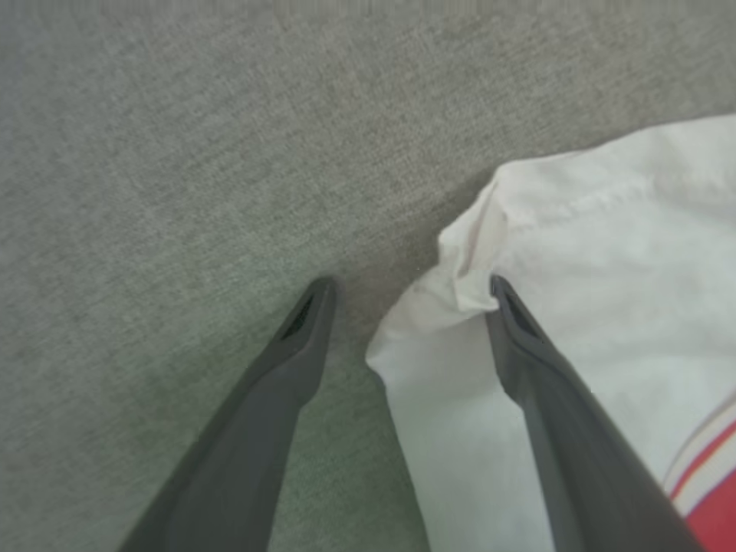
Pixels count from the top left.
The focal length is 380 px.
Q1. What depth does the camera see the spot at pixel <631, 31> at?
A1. 7.1cm.

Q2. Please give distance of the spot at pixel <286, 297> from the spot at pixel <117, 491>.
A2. 6.4cm.

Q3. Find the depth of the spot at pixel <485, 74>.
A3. 7.4cm.

